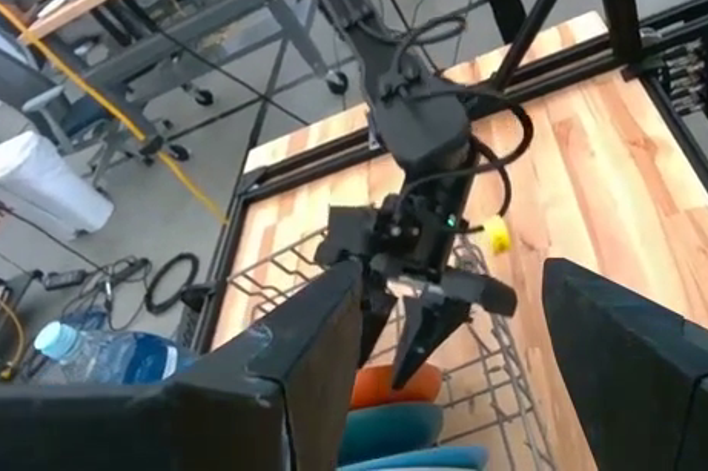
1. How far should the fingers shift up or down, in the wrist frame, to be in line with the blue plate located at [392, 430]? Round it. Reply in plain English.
Looks like 0.25 meters down.
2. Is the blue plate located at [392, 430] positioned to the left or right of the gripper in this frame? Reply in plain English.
It's left for the blue plate located at [392, 430].
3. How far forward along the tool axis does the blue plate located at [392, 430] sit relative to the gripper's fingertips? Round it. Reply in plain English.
About 0.21 meters along the axis.
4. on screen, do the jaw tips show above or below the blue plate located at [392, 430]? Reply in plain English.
The jaw tips appear above the blue plate located at [392, 430] in the shot.
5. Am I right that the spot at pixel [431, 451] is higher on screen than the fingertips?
No.
